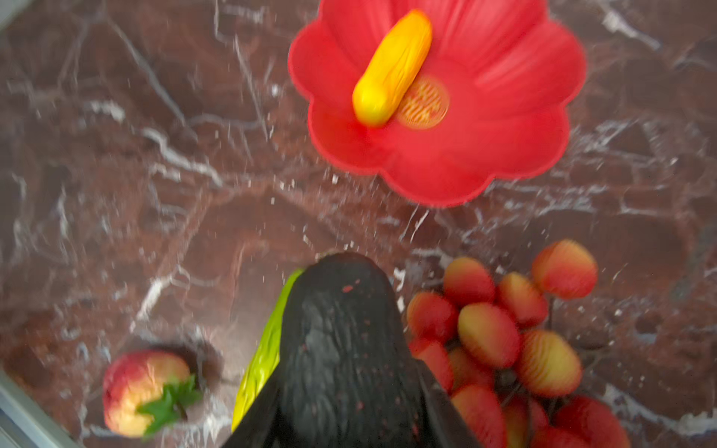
Between the point at (556, 278) and the point at (353, 220), the lens is nearest to the point at (556, 278).
The depth of the point at (372, 233) is 239 millimetres.
Comparing the point at (495, 421) and the point at (338, 182), the smaller distance from the camera belongs to the point at (495, 421).
The camera sees the point at (229, 288) at a depth of 232 millimetres.
From where the picture was taken, the point at (472, 75) is about 275 millimetres away.
